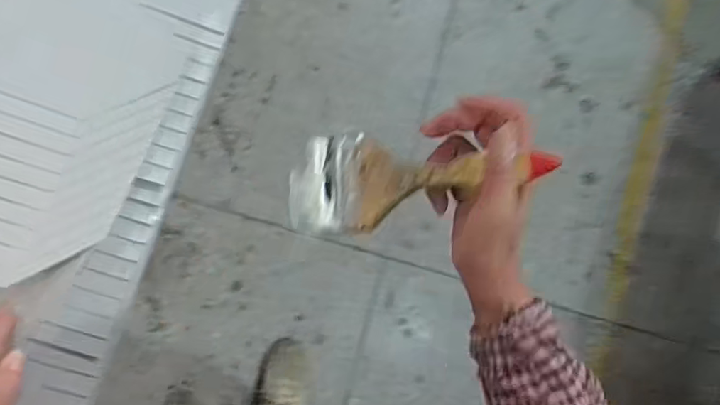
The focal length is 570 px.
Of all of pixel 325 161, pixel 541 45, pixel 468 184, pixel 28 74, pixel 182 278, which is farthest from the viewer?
pixel 541 45

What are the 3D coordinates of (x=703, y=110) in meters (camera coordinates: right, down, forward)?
(0.915, -0.245, 1.513)

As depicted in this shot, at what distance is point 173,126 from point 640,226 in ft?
4.05

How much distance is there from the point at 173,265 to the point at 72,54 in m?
0.77

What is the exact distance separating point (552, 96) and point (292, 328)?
802 millimetres

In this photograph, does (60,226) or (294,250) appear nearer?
(60,226)

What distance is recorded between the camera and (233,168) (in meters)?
1.23

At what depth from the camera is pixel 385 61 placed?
4.286 ft

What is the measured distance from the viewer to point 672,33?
1.43 m

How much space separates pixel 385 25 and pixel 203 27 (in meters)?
0.84

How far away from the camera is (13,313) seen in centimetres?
45.9

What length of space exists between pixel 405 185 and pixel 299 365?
89.4 centimetres

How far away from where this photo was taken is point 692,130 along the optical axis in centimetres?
156.3

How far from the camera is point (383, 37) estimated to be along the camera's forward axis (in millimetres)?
1296

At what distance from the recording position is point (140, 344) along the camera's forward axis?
3.897 feet

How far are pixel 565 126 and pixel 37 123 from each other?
1.27m

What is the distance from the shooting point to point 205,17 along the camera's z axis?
1.677 ft

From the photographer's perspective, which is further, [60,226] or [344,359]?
[344,359]

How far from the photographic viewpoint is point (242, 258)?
48.21 inches

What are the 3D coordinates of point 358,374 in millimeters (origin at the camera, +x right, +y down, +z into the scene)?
(-4, 382, 1261)

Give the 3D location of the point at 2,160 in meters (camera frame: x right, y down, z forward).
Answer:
(-0.296, -0.035, 0.470)

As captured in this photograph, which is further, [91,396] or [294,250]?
[294,250]

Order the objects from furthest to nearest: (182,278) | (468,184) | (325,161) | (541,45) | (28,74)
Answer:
1. (541,45)
2. (182,278)
3. (28,74)
4. (325,161)
5. (468,184)
